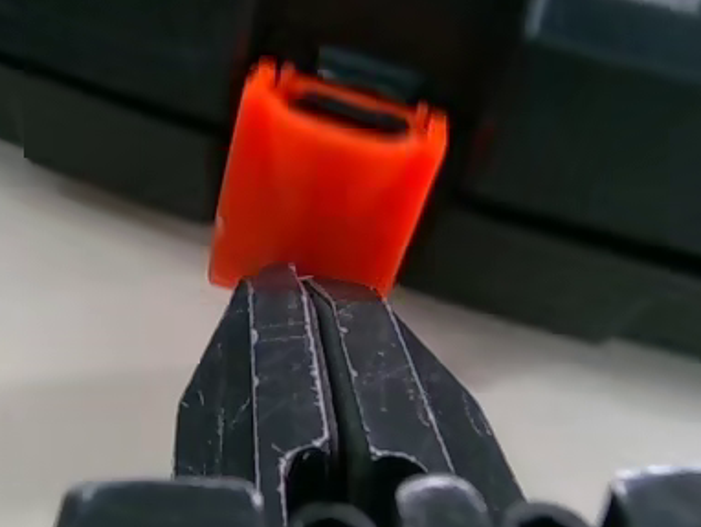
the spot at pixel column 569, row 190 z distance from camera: 115 mm
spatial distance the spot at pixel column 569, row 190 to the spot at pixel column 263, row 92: 49 mm
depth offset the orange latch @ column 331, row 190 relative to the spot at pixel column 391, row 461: 39 mm
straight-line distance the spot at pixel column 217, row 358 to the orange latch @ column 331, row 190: 35 mm
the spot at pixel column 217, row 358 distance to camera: 74 mm
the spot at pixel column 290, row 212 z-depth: 103 mm
